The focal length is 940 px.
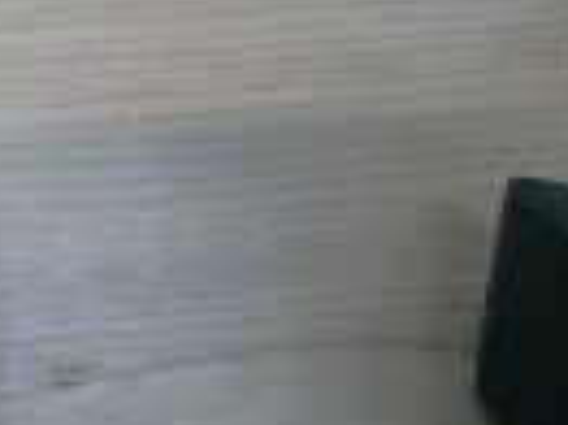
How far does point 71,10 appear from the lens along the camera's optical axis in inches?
5.42

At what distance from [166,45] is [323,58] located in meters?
0.023

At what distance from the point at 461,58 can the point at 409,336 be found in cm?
4.4

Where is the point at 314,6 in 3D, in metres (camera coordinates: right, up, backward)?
(0.004, 0.031, -0.145)

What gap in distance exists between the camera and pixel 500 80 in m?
0.147

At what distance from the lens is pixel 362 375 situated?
126 mm

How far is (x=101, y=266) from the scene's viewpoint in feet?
0.406

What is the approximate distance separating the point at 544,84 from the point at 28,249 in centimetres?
8.0

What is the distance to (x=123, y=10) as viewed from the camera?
13.9cm

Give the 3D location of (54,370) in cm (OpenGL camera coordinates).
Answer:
(-2.9, -2.0, -11.8)

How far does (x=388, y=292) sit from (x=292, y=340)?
15 millimetres

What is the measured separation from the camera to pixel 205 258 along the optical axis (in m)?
0.127

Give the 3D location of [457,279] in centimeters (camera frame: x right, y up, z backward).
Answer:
(2.3, -0.9, -13.4)

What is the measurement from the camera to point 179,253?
12.7 centimetres

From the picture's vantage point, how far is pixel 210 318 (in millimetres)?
124

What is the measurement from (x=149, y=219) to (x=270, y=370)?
2.6 cm

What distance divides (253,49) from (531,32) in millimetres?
43

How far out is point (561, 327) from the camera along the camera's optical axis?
0.302 ft
